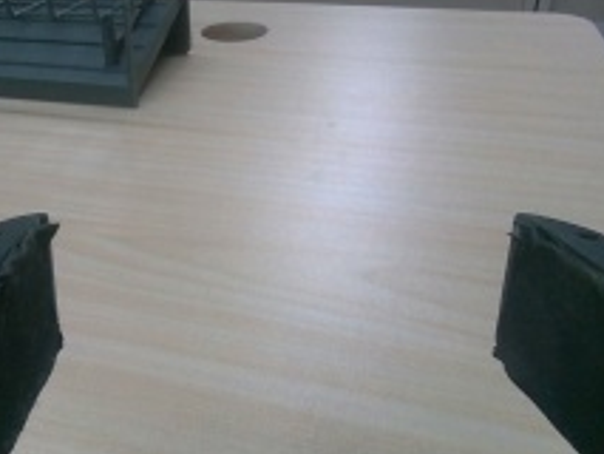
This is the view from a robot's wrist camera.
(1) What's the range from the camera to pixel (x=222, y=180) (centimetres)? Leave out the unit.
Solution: 27.4
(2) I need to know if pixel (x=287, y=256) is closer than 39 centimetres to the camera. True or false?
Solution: True.
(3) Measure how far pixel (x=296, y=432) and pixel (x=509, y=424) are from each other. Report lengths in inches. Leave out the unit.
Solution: 2.2
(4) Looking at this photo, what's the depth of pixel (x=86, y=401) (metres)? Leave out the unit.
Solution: 0.171
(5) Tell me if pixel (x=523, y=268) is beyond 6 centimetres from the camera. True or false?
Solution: True.
